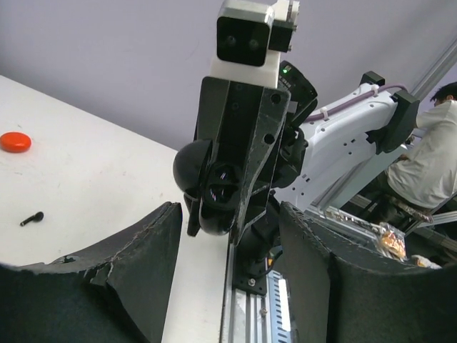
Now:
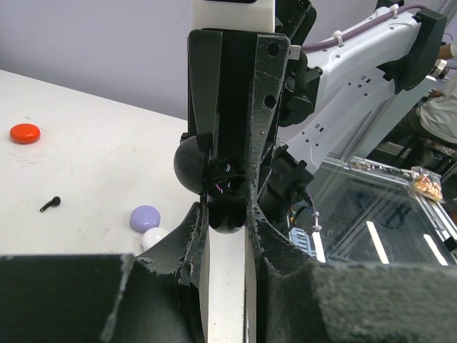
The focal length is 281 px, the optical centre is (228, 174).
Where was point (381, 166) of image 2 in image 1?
[353, 219]
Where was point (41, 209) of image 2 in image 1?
[21, 222]
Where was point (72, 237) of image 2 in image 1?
[51, 256]
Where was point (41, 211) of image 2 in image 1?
[21, 225]
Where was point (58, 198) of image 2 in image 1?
[41, 213]
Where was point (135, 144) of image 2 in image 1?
[125, 168]
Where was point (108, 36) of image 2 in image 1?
[115, 61]
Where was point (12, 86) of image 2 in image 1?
[8, 92]
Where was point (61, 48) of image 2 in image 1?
[66, 64]
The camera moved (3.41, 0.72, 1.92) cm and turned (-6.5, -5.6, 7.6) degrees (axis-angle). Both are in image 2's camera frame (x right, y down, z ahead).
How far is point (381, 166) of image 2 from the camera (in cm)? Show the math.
Same point in image 1: (353, 219)
Lens distortion: small
Without the rotation = (353, 219) rotated by (6.5, 5.6, -7.6) degrees = (389, 169)
Shift in x = 389 − 381 = 8 px, too small to triangulate
Estimated depth ≈ 87.8 cm
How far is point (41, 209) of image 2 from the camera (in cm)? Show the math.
Same point in image 1: (21, 222)
Lens distortion: small
Without the rotation = (21, 222) rotated by (6.5, 5.6, -7.6) degrees = (69, 211)
Shift in x = 69 − 41 = 28 px
Pixels from centre = 69 − 228 = -159 px
Depth = (focal length × move right − pixels from centre × move ahead) ÷ shift = (281 × 3.41 − (-159) × 1.92) ÷ 28 = (958.21 − (-305.28)) ÷ 28 = 1263.49 ÷ 28 = 45.1 cm
